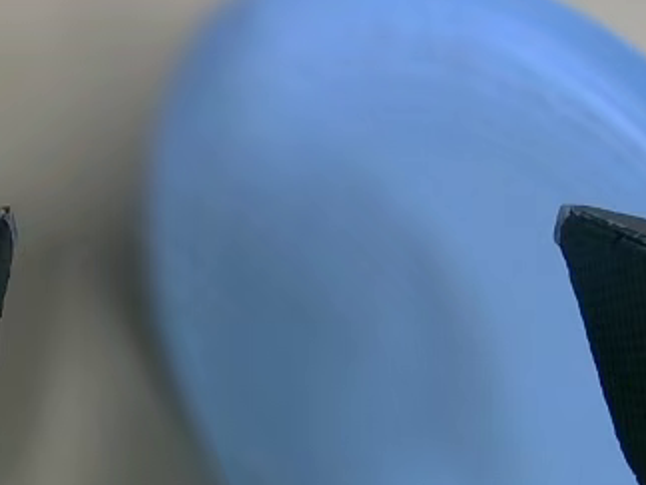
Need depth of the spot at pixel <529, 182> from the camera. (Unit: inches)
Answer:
8.3 inches.
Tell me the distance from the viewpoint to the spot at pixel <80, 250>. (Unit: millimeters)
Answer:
127 millimeters.
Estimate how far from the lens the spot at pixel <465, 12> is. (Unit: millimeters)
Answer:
214 millimeters.
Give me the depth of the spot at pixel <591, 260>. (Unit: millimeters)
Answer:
101 millimeters.
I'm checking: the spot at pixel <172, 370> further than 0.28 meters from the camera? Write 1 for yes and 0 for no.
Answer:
0
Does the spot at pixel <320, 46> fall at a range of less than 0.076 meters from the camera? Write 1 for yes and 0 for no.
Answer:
0
